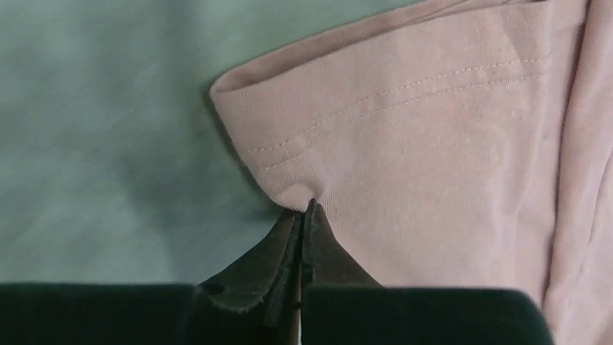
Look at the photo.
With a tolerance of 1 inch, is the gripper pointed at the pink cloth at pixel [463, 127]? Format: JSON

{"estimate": false}

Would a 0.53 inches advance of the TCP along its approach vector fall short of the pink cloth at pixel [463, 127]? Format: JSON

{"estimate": true}

